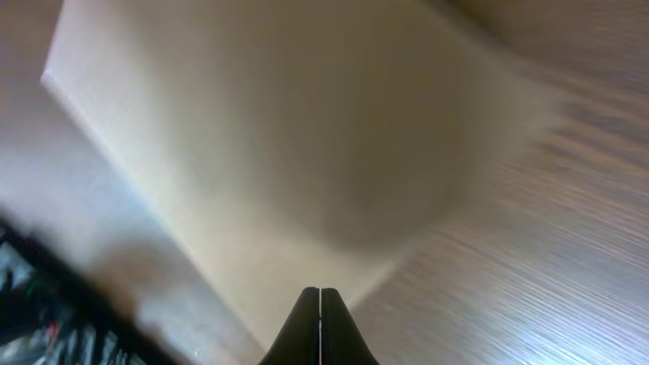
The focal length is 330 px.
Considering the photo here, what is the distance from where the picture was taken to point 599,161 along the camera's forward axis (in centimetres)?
16.2

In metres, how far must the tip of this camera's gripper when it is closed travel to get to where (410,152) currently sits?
0.127

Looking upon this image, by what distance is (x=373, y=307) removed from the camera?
0.227 meters

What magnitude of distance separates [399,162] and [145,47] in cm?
23.6

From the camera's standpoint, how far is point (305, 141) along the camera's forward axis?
22.4cm

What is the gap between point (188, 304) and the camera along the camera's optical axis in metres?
0.309

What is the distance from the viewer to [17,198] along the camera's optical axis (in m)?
0.417

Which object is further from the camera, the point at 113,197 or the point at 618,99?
the point at 113,197

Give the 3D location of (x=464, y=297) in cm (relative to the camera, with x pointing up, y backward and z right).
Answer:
(-7.1, -19.9, 8.7)

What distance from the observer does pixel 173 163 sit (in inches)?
11.21

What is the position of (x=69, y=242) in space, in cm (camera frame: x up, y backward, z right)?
(-7.2, -38.1, -29.5)

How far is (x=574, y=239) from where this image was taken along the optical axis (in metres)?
0.171

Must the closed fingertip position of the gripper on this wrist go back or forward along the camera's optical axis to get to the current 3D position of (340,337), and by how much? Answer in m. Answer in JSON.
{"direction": "back", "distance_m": 0.029}

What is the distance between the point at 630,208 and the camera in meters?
0.160

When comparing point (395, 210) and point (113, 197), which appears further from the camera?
point (113, 197)

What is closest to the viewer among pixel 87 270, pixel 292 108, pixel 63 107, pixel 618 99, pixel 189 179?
pixel 618 99

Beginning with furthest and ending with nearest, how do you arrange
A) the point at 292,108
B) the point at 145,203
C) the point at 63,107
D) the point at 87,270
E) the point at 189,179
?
1. the point at 87,270
2. the point at 63,107
3. the point at 145,203
4. the point at 189,179
5. the point at 292,108

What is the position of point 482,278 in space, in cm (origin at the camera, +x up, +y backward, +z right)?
(-5.7, -19.3, 9.5)

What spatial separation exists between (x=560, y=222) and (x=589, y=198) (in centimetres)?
1.8

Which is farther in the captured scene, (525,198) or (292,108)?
(292,108)

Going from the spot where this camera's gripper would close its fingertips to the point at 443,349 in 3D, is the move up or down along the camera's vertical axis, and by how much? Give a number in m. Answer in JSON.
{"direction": "down", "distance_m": 0.073}

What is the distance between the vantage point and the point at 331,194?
0.222 meters

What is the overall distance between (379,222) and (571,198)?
10.3 cm

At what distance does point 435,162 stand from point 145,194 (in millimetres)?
263

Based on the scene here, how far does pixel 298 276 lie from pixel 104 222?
0.772ft

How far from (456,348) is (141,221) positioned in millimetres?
292

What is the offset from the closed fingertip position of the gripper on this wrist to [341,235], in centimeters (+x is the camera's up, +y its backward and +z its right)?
(-0.2, -13.0, 1.4)
